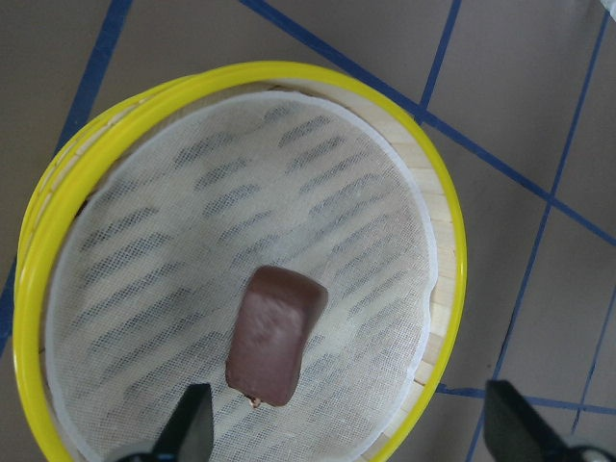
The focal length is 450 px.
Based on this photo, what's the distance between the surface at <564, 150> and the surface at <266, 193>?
Approximately 44.0 cm
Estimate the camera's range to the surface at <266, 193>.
Approximately 22.4 cm
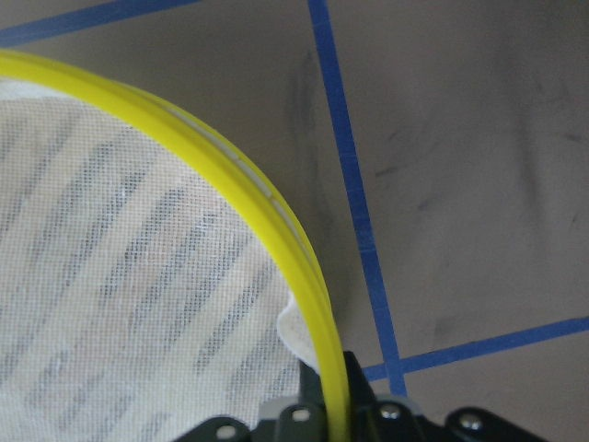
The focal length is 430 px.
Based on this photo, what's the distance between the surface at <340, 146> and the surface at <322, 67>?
Approximately 4.4 cm
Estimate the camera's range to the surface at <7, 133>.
Approximately 14.0 cm
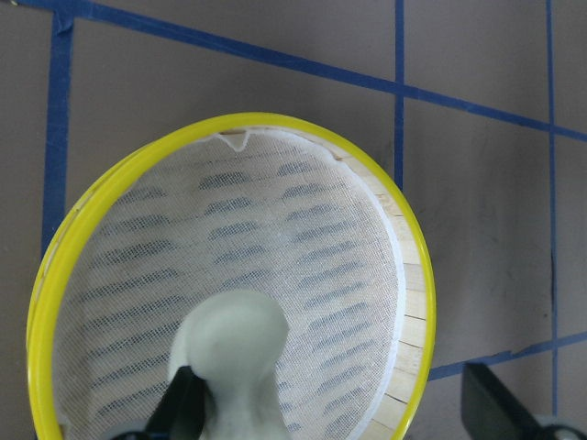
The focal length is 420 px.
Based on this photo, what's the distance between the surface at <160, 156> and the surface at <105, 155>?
Approximately 6.3 cm
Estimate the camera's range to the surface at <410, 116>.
Approximately 35.3 cm
